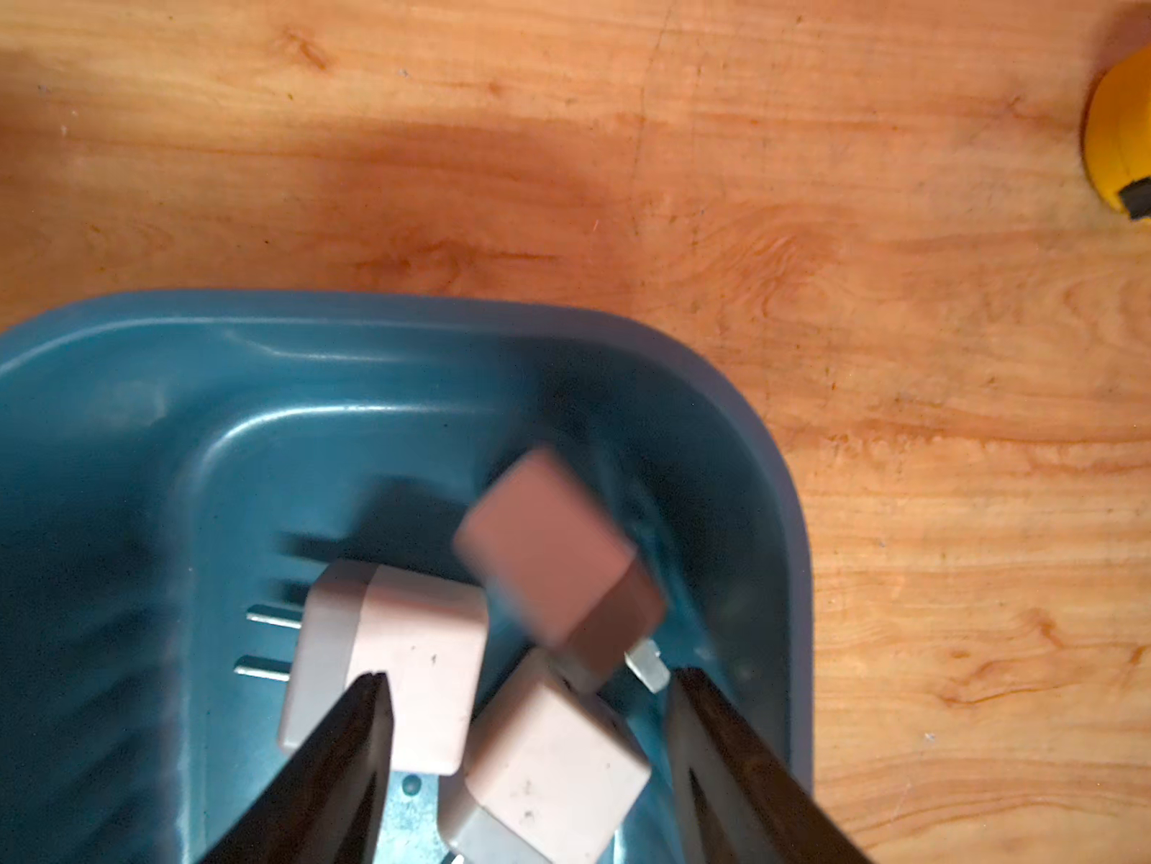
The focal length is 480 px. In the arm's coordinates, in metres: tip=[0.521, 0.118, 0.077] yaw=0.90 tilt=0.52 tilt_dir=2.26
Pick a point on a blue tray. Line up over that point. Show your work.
Blue tray: pixel (138, 469)
Where the gripper would land: (511, 605)
Error right in the picture ≈ -0.099 m
Error up in the picture ≈ 0.039 m
Picture right, in the arm's axes = (cos(yaw), sin(yaw)) = (cos(0.90), sin(0.90)) = (0.622, 0.783)
Picture up, in the arm's axes = (-sin(yaw), cos(yaw)) = (-0.783, 0.622)
Move = error right × picture right + error up × picture up = -0.099 × (0.622, 0.783) + 0.039 × (-0.783, 0.622) = (-0.092, -0.053) m
Target = tip + move = (0.521, 0.118) + (-0.092, -0.053) = (0.429, 0.065) m
Length of the move = √((-0.092)² + (-0.053)²) = 0.106 m
Lined up to begin with (within 0.02 m)? 0.106 ≥ 0.02, so no
